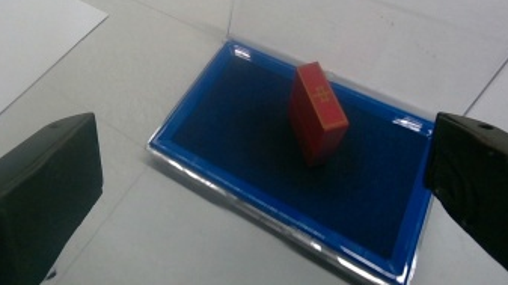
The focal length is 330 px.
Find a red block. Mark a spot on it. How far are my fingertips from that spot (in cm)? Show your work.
Where the fingertips would meet: pixel (257, 122), depth ≈ 11.2 cm
Red block: pixel (315, 110), depth ≈ 13.1 cm
Ahead = object depth − fingertip depth = 13.1 − 11.2 = 1.9 cm
Right of the fingertips ≈ 2.5 cm
Down from the fingertips ≈ -0.4 cm
Total distance = √(ahead² + right² + down²) = √(1.9² + 2.5² + (-0.4)²) = 3.2 cm
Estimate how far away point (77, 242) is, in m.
0.167
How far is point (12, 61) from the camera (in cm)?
23.2
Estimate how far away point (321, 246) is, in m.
0.146
